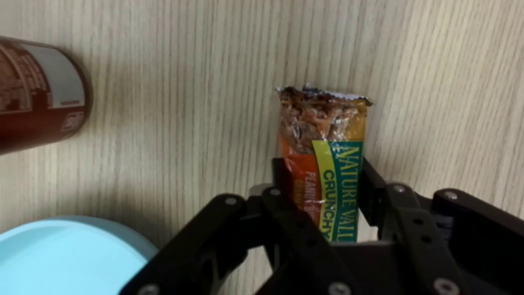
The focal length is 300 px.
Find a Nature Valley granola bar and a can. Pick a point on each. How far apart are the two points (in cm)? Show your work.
Nature Valley granola bar: at (323, 163), depth: about 14.6 cm
Can: at (41, 94), depth: about 13.7 cm
Difference in the image plane: about 13.5 cm
Depth difference = 14.6 - 13.7 = 0.9 cm
Distance = sqrt(difference in the image plane^2 + depth difference^2) = sqrt(13.5^2 + 0.9^2) = 13.5 cm
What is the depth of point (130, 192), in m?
0.19
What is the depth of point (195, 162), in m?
0.18
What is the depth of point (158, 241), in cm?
19.2
